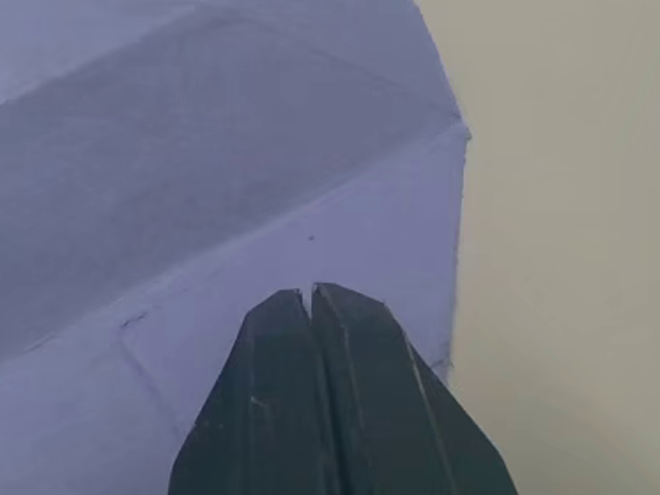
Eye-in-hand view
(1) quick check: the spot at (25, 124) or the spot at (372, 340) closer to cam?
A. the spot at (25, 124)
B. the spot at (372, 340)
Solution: B.
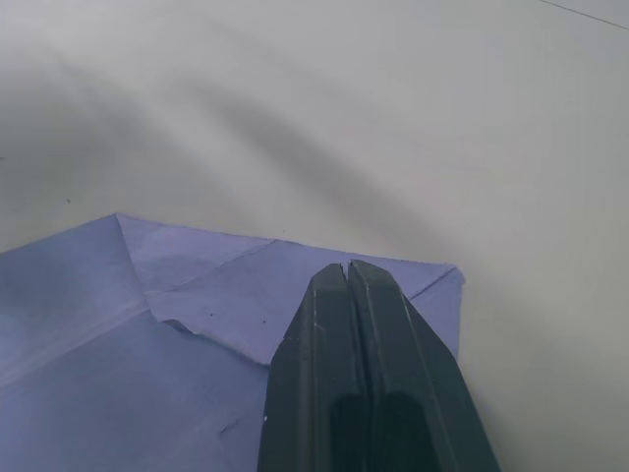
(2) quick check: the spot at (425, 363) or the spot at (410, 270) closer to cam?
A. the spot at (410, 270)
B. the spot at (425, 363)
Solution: B.
